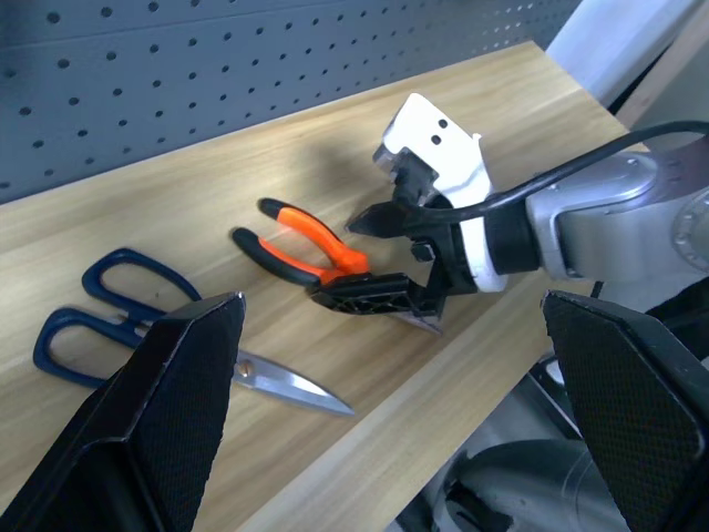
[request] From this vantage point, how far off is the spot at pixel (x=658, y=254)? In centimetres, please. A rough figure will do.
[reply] 20 cm
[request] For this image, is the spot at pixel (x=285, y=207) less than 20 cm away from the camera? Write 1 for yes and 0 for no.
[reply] 0
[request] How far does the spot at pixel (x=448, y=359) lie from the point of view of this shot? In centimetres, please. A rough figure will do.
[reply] 31 cm
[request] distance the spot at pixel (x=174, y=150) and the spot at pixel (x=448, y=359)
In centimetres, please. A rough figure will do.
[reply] 26 cm
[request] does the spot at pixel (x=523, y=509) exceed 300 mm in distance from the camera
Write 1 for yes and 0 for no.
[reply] 1
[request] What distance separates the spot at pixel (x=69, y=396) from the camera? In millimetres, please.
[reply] 232 mm
